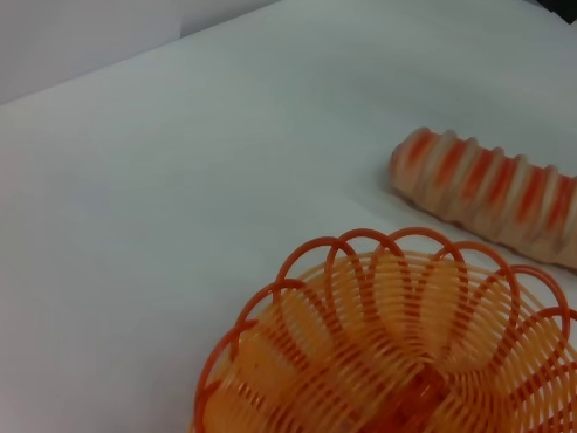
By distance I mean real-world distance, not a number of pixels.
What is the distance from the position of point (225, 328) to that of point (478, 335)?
0.113 meters

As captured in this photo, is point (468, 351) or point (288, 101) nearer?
point (468, 351)

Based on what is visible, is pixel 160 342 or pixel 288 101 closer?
pixel 160 342

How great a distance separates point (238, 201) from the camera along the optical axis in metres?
0.394

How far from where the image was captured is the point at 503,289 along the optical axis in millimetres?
324

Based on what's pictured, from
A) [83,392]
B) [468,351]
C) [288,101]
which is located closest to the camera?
[83,392]

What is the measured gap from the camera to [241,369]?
0.868ft

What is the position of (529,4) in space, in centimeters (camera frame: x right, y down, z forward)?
(24.5, -21.7, 75.1)

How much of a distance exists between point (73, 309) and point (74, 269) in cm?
2.5

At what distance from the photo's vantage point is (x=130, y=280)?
1.084 feet

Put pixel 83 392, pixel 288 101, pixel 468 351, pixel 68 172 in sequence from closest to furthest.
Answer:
pixel 83 392
pixel 468 351
pixel 68 172
pixel 288 101

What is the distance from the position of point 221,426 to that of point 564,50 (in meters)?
0.547

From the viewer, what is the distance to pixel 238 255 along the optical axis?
359 mm

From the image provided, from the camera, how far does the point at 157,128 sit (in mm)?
436

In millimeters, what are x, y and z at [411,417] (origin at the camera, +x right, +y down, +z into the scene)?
(49, 81, 290)

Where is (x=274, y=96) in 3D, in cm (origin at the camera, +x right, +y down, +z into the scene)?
(-1.0, -8.3, 49.6)

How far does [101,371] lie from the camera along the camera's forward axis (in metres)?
0.287

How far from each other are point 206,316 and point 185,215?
0.072 metres

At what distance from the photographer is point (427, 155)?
1.342 ft

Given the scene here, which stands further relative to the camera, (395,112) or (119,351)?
(395,112)

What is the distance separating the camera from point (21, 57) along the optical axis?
41.5 centimetres

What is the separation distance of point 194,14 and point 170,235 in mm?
239

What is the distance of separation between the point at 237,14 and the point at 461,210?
28.2 centimetres
